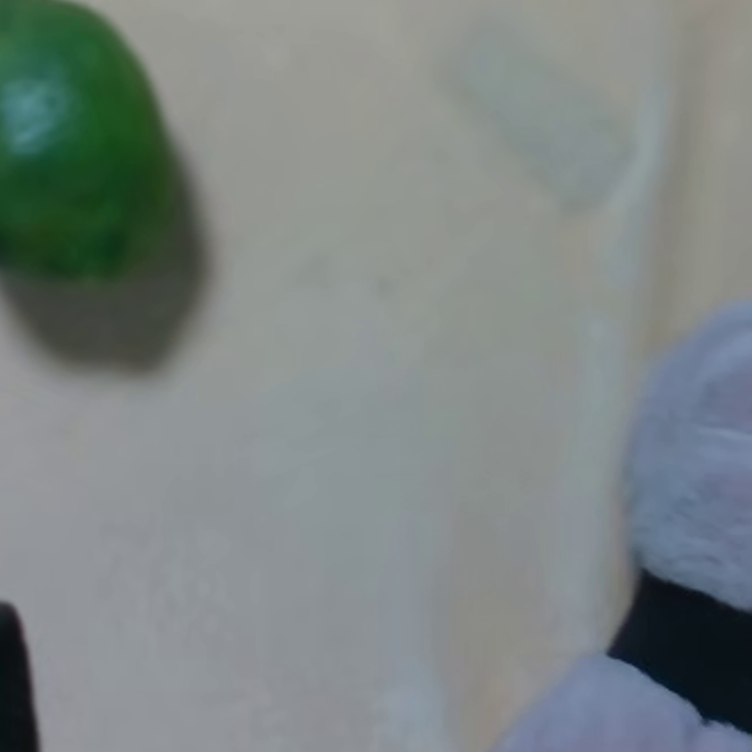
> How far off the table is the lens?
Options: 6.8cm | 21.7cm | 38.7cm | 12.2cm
38.7cm
